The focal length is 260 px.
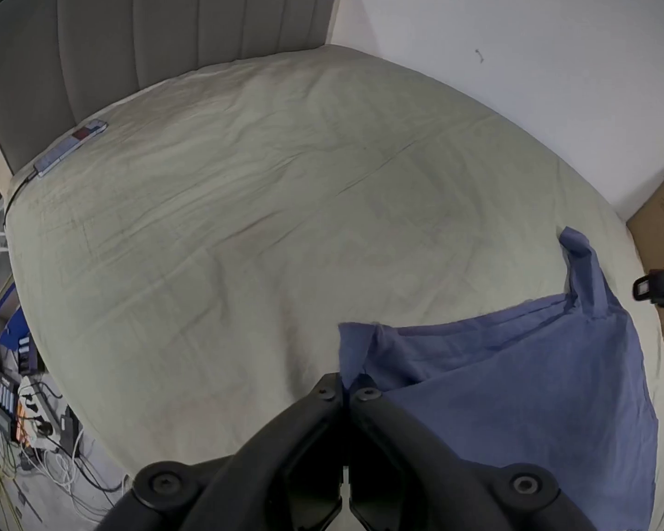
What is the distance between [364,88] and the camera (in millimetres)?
499

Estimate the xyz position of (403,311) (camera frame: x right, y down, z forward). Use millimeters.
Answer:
(60, 39, 213)

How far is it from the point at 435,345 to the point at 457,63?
39.48 inches

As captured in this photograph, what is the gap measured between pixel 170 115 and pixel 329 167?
0.951ft

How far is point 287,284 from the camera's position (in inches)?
8.17

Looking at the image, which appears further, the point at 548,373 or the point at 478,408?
the point at 548,373

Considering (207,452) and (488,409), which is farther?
(488,409)

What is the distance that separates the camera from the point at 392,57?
0.785 meters

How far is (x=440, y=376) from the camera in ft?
0.602

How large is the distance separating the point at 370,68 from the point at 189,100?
1.805 ft

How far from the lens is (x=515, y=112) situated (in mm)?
688

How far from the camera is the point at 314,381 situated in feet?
0.557

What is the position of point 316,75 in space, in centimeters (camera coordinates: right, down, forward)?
(-4.3, -44.3, 50.5)

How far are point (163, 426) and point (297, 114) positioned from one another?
1.393ft

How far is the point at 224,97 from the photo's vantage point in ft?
1.235

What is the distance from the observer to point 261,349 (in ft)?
0.576

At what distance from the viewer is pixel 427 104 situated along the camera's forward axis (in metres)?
0.528

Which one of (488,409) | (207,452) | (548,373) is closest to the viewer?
(207,452)

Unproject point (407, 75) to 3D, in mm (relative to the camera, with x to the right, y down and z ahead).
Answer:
(241, -626, 685)

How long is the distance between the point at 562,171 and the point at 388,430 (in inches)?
36.81

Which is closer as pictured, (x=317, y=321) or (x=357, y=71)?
(x=317, y=321)

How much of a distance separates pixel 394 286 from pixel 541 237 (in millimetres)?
299

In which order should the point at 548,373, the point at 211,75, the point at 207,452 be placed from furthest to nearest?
the point at 211,75
the point at 548,373
the point at 207,452
